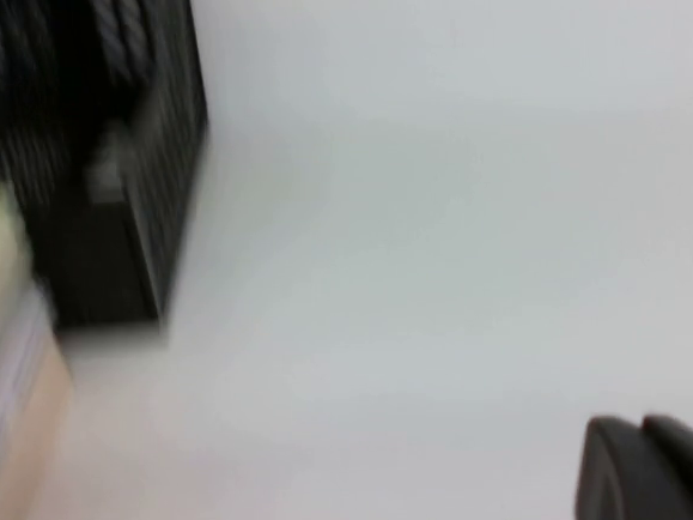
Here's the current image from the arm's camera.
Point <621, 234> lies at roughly 43.9 cm from the camera.
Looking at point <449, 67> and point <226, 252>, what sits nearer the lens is point <226, 252>.
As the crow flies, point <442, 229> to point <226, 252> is 13.4 cm.
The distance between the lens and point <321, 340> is 36.2 cm.
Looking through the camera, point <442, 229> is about 44.9 cm away.
